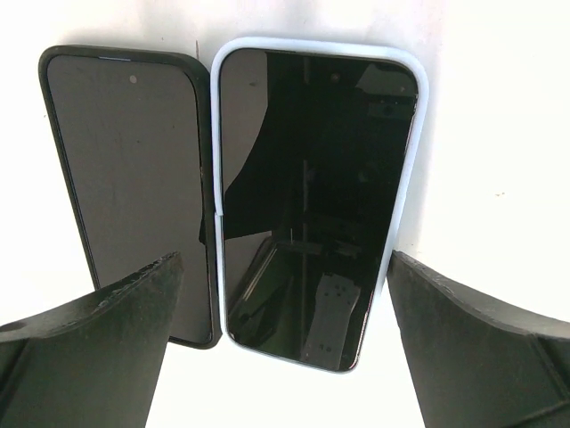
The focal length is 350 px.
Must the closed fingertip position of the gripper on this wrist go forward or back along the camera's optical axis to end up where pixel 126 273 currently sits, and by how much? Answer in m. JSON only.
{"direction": "forward", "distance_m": 0.034}

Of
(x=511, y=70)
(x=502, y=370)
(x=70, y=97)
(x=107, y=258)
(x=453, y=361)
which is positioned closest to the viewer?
(x=502, y=370)

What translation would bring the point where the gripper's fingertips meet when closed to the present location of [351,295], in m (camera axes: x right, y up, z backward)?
(0.030, -0.017, -0.006)

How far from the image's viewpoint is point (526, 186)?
0.126 m

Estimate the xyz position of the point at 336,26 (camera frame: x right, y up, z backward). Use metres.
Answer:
(0.016, 0.065, -0.118)

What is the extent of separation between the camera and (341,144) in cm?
12.7

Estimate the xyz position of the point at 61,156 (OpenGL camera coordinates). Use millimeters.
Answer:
(-105, 28, -160)

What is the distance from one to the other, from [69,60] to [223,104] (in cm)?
6.7

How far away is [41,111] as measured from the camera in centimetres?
16.3

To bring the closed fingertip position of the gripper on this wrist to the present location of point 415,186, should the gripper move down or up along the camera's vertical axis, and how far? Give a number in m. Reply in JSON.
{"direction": "up", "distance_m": 0.029}

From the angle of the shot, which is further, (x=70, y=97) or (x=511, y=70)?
(x=70, y=97)

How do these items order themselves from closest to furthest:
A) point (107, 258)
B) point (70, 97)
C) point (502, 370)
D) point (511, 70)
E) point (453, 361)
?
point (502, 370), point (453, 361), point (511, 70), point (70, 97), point (107, 258)

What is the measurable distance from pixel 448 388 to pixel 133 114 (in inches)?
5.77

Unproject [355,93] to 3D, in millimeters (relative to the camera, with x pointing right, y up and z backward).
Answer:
(23, 42, -118)

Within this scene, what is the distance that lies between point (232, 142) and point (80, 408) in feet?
0.317

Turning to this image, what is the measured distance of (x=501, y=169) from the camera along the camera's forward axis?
0.126 meters

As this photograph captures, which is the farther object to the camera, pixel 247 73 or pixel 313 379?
pixel 313 379

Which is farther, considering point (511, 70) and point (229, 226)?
point (229, 226)

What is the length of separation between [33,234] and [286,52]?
0.604 ft

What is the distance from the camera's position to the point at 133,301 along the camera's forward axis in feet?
0.357

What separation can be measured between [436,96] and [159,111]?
0.343ft

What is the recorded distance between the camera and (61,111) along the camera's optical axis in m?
0.150

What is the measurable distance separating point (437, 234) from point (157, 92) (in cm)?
12.6

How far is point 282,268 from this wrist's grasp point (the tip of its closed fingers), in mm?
11

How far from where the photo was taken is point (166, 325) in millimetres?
137

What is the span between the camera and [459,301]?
0.091 m

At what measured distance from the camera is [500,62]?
0.112m
